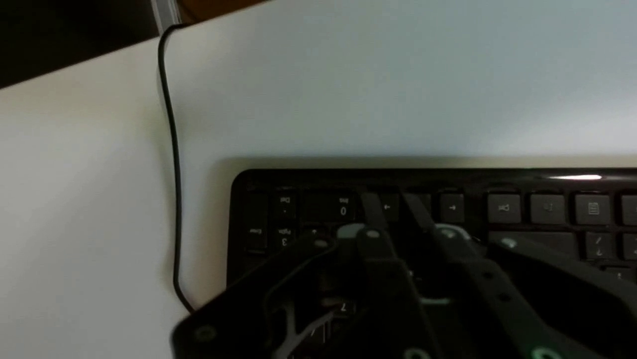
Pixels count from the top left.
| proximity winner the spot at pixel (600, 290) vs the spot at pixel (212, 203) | spot at pixel (600, 290) |
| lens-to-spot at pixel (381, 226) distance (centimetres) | 13.7 |
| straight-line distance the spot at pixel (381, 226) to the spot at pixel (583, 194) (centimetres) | 14.8 |
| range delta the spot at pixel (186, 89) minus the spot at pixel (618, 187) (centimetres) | 5.3 |
